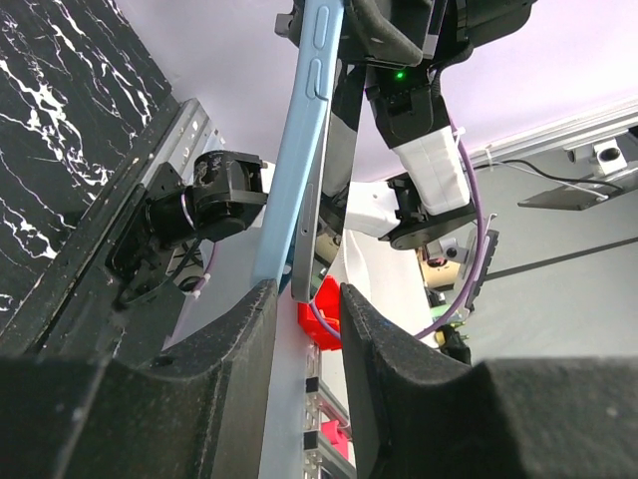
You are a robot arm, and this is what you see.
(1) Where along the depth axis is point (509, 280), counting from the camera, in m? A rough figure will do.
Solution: 2.78
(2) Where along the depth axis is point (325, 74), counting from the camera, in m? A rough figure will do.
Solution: 0.12
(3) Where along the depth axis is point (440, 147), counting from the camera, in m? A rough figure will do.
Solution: 0.37
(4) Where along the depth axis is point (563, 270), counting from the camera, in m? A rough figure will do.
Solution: 2.70
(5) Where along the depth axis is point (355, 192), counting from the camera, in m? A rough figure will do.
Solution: 0.48
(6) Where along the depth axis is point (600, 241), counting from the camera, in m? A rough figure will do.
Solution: 2.74
